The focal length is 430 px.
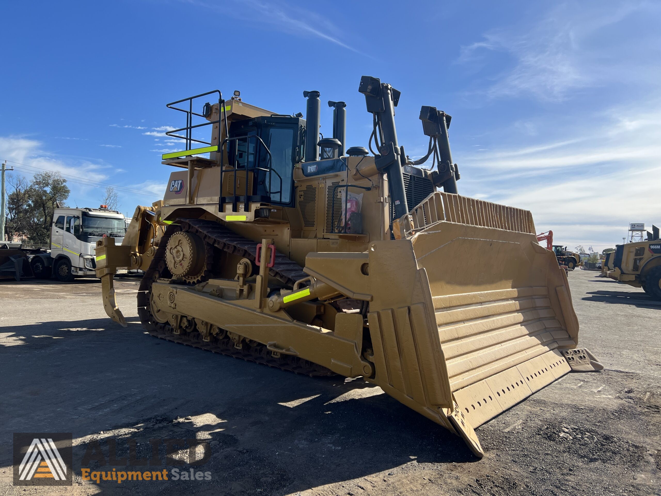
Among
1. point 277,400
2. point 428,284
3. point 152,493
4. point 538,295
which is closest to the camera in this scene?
point 152,493

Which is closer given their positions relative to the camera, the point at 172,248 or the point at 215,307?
the point at 215,307

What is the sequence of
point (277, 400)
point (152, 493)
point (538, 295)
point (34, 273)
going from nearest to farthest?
point (152, 493), point (277, 400), point (538, 295), point (34, 273)

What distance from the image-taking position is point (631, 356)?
6824 mm

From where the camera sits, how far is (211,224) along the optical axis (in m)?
6.81

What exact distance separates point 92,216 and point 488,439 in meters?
18.5

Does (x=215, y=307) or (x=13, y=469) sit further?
(x=215, y=307)

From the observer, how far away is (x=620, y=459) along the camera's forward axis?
3.30 metres

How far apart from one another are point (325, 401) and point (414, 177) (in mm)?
3236

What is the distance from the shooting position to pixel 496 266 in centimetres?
481

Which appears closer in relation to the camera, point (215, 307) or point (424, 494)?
point (424, 494)

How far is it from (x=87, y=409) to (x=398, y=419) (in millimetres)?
2951

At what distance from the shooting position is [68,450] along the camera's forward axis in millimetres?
3246

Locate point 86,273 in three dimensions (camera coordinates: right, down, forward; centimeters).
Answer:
(-992, 105, 1741)

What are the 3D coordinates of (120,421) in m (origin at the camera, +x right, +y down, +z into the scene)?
(-1.87, 1.54, 3.80)

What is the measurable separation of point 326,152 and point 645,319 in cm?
1011

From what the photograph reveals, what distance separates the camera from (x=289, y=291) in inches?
190

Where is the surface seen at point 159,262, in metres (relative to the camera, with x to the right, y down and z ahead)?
(-2.92, 0.25, 7.32)

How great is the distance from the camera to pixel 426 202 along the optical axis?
151 inches

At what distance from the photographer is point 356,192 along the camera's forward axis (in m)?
5.62

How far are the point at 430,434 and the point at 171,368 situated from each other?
3.43m

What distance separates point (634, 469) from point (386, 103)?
14.4 feet

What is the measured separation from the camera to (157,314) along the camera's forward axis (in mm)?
7125
